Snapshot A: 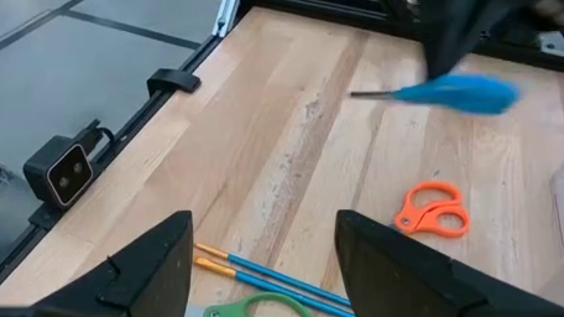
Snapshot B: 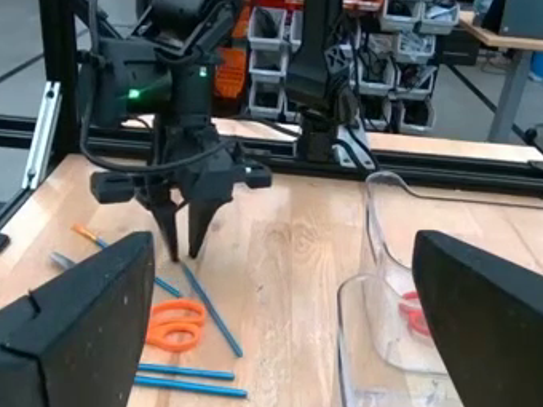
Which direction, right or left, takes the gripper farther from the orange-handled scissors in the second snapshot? right
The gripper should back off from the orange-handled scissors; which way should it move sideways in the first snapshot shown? left
